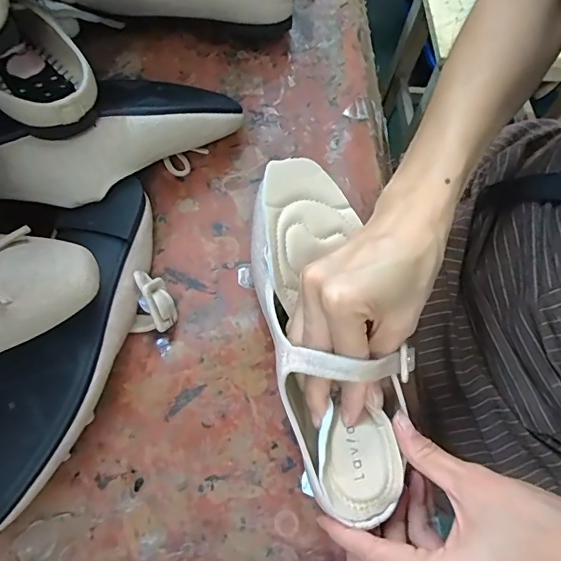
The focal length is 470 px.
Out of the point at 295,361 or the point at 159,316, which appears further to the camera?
the point at 159,316

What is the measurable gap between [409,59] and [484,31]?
75.7cm

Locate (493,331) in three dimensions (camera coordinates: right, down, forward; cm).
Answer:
(17.5, 4.2, 38.3)

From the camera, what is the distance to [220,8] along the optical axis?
41.0 cm

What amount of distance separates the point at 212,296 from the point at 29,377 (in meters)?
0.131

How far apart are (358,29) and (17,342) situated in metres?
0.413

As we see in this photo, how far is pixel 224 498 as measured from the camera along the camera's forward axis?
300 mm

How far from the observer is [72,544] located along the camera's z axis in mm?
285

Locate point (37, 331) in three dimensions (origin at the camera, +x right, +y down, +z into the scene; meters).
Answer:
(-0.140, 0.029, 0.267)

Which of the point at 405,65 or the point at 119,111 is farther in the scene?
the point at 405,65

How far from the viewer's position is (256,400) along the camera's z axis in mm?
325

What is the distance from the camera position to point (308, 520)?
297 mm

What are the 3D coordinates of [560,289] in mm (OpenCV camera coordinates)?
(197, 6, 328)

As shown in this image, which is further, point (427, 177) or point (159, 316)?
point (159, 316)

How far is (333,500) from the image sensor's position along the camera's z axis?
0.900ft

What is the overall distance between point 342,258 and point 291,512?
16.7cm

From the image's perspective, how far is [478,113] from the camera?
29.0 centimetres

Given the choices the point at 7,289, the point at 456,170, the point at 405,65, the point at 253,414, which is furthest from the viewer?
the point at 405,65

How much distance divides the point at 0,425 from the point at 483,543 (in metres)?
0.270

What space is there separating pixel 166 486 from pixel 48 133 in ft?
0.792

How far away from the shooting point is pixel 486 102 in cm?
29.3

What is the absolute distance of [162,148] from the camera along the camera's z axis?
34.8 centimetres

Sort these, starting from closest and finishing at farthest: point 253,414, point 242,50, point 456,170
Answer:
1. point 456,170
2. point 253,414
3. point 242,50
